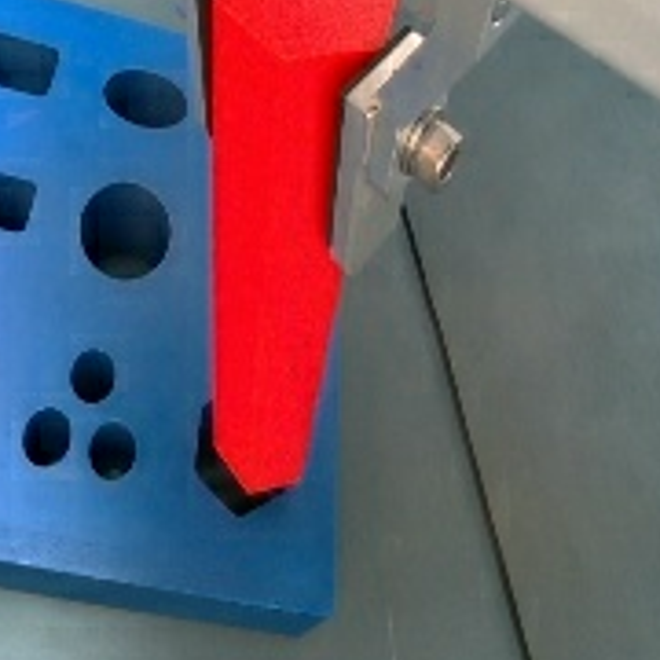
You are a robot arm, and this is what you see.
- distance camera the point at x=401, y=346
In centimetres, please.
- approx. 35.3 cm
- distance camera the point at x=331, y=507
In centimetres, please.
- approx. 25.1 cm
- distance camera the point at x=324, y=243
In centimetres, please.
- approx. 14.1 cm
- distance camera the point at x=416, y=639
In centimetres, please.
- approx. 29.4 cm
- distance camera the point at x=144, y=485
In centimetres, please.
- approx. 22.8 cm
